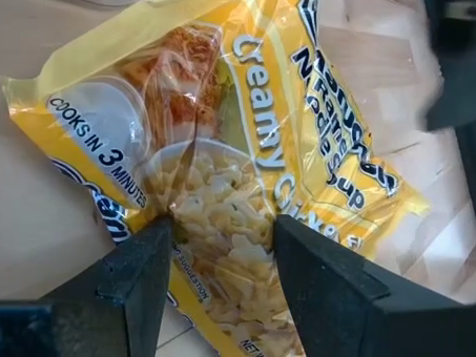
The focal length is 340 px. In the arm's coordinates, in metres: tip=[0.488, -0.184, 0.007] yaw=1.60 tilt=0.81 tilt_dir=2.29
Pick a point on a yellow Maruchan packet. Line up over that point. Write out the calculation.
Yellow Maruchan packet: pixel (261, 159)
Where the gripper would land: (222, 230)
Error right in the picture ~ 0.000 m
Error up in the picture ~ 0.021 m
Picture right, in the arm's axes = (cos(yaw), sin(yaw)) = (cos(1.60), sin(1.60)) = (-0.029, 1.000)
Picture up, in the arm's axes = (-sin(yaw), cos(yaw)) = (-1.000, -0.029)
Move = error right * picture right + error up * picture up = 0.000 * (-0.029, 1.000) + 0.021 * (-1.000, -0.029) = (-0.021, -0.001) m
Target = tip + move = (0.488, -0.184) + (-0.021, -0.001) = (0.467, -0.185) m
Distance to move = sqrt((-0.021)**2 + (-0.001)**2) = 0.021 m
Lined up before the move (within 0.02 m)? 0.021 >= 0.02, so no
